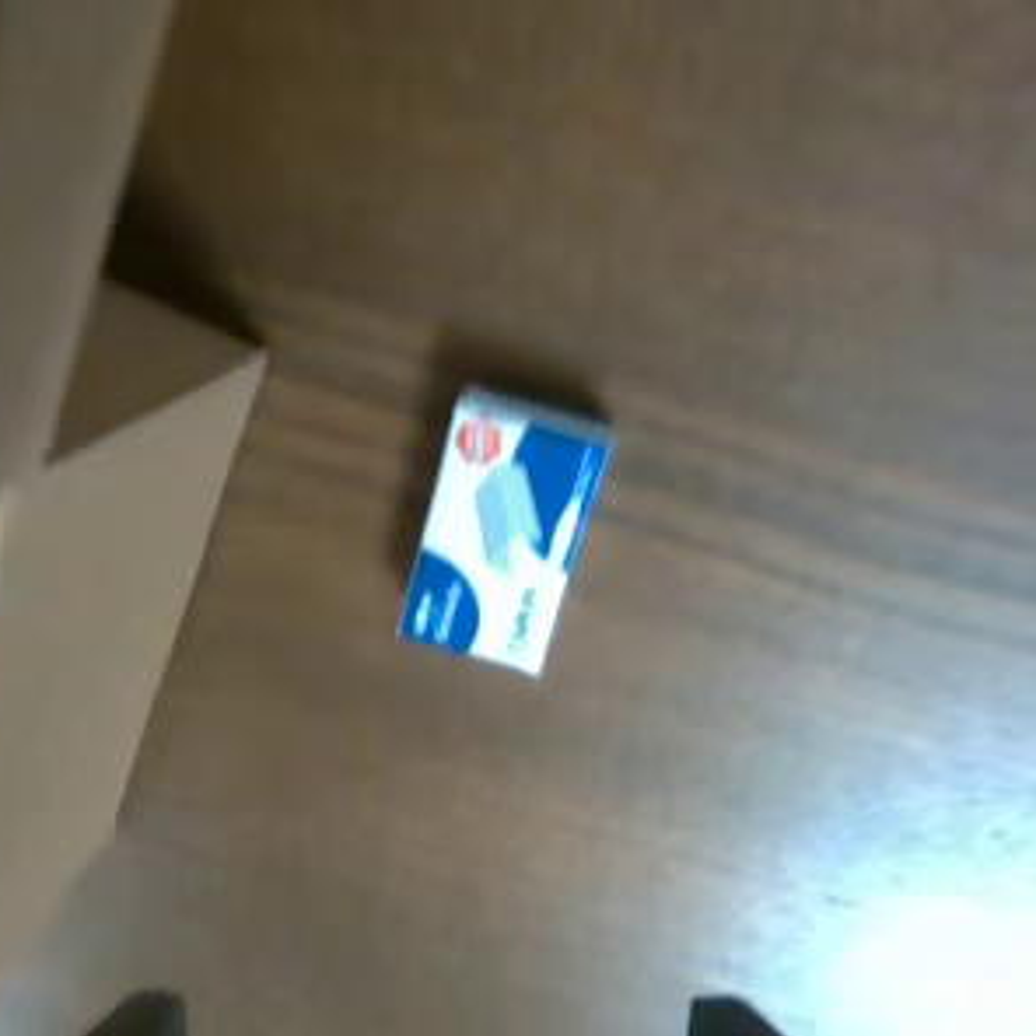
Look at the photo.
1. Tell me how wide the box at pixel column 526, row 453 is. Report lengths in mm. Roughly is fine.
30 mm
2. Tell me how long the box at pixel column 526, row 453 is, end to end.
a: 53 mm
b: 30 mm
a
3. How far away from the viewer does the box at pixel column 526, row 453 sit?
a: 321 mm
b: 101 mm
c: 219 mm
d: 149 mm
c
